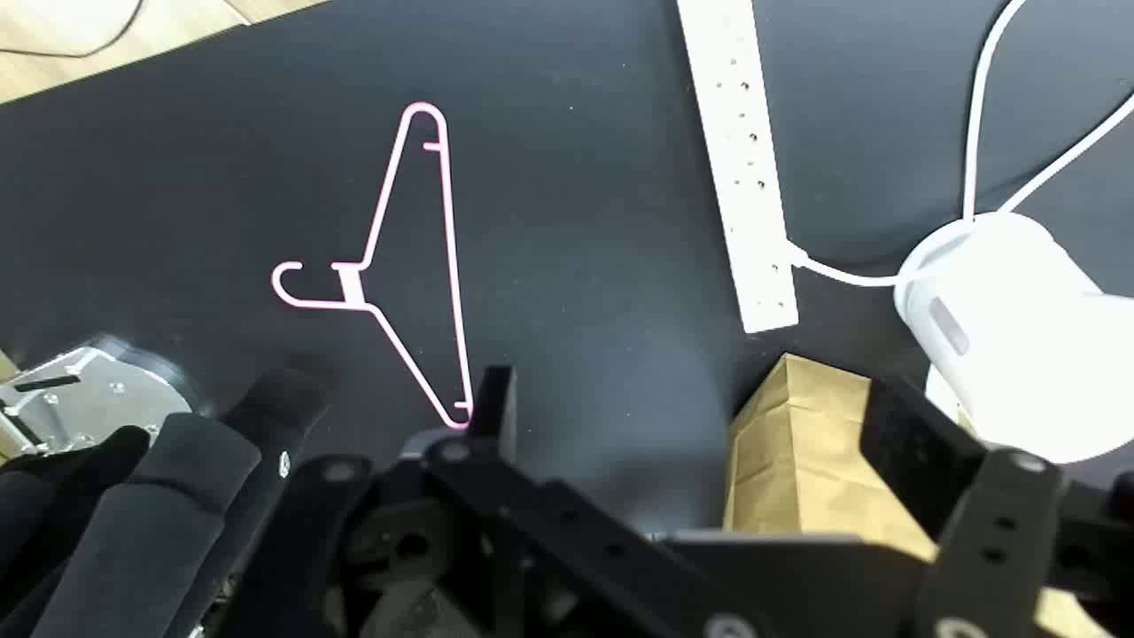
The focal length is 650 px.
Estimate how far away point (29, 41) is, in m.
0.57
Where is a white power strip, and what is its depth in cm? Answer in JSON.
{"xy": [744, 168], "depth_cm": 55.0}
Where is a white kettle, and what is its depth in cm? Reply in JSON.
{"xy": [1010, 355], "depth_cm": 47.9}
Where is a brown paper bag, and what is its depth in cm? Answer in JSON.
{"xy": [796, 444], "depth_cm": 58.4}
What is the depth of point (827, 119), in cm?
54.2
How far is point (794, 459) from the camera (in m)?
0.57
